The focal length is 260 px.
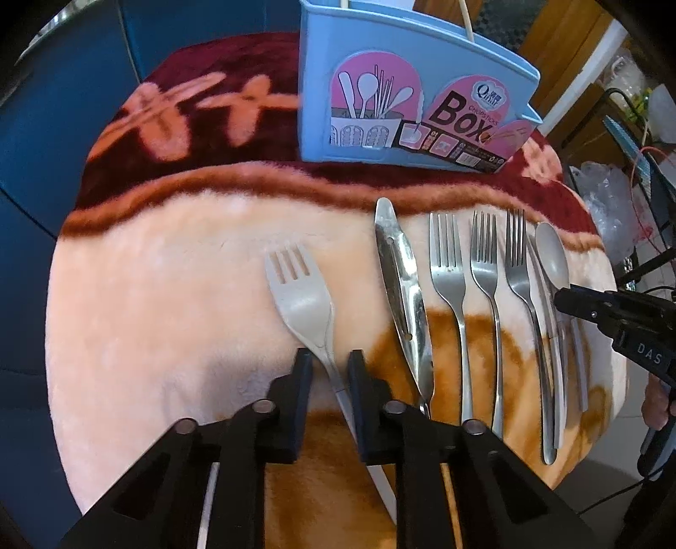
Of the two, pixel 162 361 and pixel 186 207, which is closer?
pixel 162 361

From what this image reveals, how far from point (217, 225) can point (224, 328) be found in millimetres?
58

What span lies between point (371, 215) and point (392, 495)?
6.20 inches

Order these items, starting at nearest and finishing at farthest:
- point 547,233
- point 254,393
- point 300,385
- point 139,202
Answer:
point 300,385 < point 254,393 < point 139,202 < point 547,233

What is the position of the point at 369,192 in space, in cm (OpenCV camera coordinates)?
(2.3, -6.1, 15.5)

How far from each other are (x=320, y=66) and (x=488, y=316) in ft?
0.566

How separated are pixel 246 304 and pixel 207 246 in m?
0.041

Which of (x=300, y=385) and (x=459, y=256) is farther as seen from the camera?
(x=459, y=256)

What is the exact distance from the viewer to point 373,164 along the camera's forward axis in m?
0.166

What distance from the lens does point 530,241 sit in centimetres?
16.7

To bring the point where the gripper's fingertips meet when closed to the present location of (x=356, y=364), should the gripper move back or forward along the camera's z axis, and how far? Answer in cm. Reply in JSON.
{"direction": "back", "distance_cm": 2.5}

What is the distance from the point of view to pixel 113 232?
126 mm

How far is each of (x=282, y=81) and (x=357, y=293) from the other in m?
0.220

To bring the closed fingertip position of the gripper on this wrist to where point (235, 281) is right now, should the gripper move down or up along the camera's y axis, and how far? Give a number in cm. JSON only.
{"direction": "up", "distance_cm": 3.9}

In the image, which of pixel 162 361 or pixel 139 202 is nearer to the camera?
pixel 162 361

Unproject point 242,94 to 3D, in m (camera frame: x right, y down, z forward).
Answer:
(-0.082, -0.177, 0.178)

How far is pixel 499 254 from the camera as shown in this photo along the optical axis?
157 millimetres

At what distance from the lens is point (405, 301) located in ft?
0.432

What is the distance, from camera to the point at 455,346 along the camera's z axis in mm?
133

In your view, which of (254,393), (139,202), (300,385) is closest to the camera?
(300,385)

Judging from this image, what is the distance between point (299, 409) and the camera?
81 millimetres

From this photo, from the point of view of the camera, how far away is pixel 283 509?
0.097m

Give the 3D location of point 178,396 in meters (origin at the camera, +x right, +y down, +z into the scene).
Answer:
(-0.078, 0.055, 0.108)

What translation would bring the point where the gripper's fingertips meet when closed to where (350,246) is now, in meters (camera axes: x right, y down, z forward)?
(0.010, -0.058, 0.010)

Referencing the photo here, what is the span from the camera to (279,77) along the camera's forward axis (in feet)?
0.633

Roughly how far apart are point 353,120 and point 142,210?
14.6 cm

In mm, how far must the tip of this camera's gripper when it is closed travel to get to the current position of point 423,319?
51
